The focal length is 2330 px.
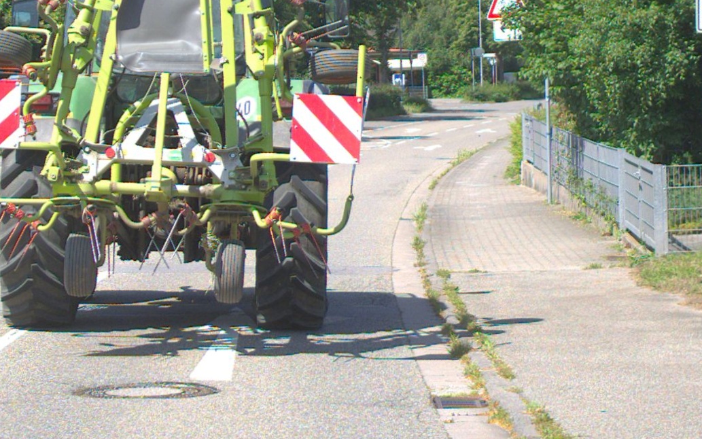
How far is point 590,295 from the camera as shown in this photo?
1900 cm

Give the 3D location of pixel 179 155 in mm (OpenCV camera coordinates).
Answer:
(-1049, -388, 14223)

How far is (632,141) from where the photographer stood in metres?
28.6

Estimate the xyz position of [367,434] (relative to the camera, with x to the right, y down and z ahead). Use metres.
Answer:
(0.08, 1.05, 11.48)

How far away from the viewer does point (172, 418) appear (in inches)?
471

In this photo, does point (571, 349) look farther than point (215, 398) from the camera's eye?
Yes

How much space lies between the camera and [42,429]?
450 inches

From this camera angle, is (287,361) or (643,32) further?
(643,32)

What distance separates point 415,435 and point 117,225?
3463mm

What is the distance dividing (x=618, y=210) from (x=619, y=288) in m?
9.38

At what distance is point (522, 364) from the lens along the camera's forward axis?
1409cm

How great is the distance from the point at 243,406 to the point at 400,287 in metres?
8.42

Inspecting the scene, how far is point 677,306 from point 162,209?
420 cm

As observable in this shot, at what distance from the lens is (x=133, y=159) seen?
46.5 ft

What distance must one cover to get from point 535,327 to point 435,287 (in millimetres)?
4217

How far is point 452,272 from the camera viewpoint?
22.2 m

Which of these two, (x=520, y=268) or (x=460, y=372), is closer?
(x=460, y=372)

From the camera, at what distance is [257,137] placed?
15141 millimetres

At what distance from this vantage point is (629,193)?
26929mm

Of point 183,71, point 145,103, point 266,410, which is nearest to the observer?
point 266,410

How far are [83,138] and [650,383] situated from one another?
12.4ft

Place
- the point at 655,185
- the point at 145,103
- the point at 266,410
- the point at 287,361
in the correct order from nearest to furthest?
the point at 266,410 → the point at 287,361 → the point at 145,103 → the point at 655,185

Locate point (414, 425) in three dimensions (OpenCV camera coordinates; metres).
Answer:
(0.33, 1.04, 11.96)
